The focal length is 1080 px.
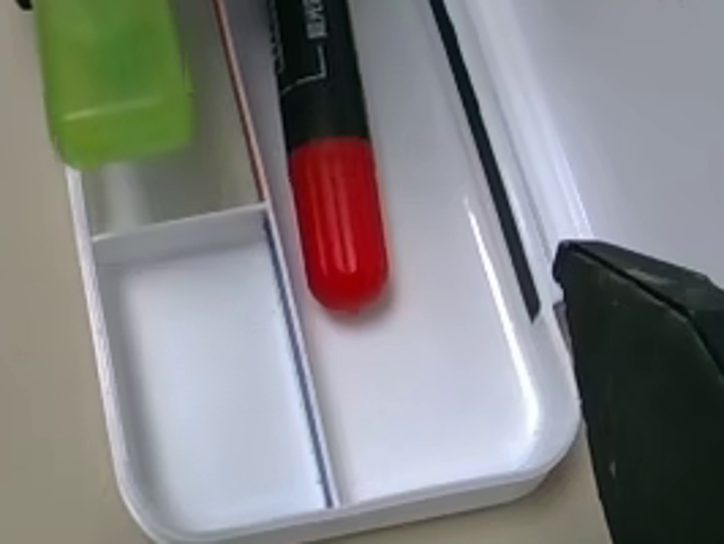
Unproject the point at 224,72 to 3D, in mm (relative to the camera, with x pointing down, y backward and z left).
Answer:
(-45, -236, 31)

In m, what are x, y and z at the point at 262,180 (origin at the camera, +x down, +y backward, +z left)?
(-0.019, -0.222, 0.021)

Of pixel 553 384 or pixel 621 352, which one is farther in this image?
pixel 553 384

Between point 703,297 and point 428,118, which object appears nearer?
point 703,297

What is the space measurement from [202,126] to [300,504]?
83 mm

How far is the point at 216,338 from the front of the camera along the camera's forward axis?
215 millimetres

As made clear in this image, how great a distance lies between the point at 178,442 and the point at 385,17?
0.10 metres

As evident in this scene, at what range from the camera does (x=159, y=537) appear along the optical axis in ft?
0.65

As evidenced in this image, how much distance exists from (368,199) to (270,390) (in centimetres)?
4.3

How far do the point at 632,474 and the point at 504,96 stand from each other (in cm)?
13.1

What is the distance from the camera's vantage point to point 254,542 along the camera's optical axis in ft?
0.66

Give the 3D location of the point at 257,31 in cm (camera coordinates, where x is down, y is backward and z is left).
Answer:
(-5.4, -23.9, 2.4)

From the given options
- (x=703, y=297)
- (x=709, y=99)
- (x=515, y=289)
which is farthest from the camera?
(x=515, y=289)

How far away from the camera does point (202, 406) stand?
210 millimetres

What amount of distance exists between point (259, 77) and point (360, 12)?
0.03 metres

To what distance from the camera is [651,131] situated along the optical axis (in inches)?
7.81

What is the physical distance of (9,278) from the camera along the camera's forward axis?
0.22 m

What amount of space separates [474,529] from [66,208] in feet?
0.35

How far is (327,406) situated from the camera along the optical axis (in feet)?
0.70

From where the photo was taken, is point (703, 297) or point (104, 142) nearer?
point (703, 297)

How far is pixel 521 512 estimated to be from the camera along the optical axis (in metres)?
0.21

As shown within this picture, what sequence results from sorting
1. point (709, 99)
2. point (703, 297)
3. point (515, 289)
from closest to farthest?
1. point (703, 297)
2. point (709, 99)
3. point (515, 289)

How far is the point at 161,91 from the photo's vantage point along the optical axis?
0.20m
